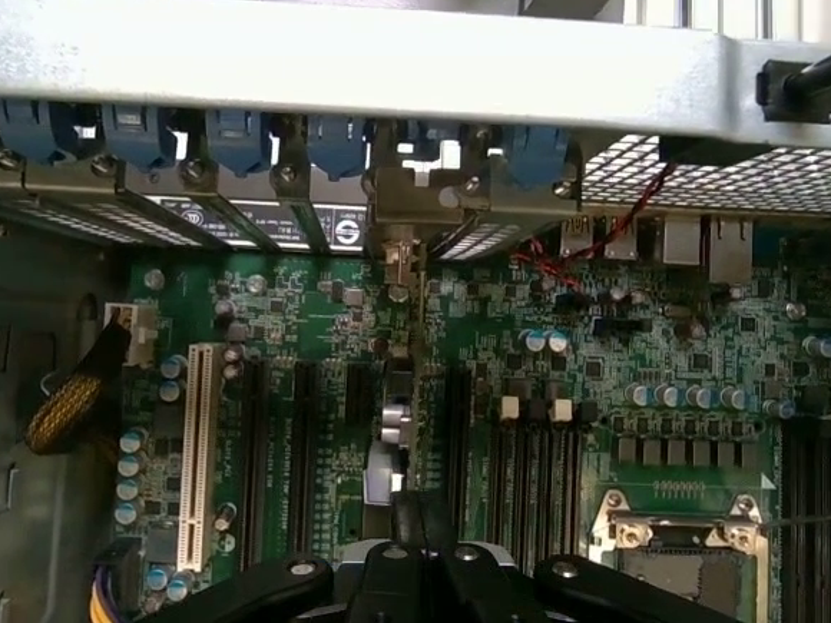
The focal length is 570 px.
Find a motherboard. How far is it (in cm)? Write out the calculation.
Position in the image: (598, 414)
Opposite edges: (124, 418), (782, 434)
Span in pixels = √((782 − 124)² + (434 − 418)²) = 658 px
Real span ≈ 27.4 cm
Depth = focal length × real span ÷ span in pixels = 570 × 27.4 ÷ 658 = 23.7 cm
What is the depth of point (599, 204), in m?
0.20
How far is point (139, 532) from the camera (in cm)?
22.3
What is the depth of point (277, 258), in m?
0.23
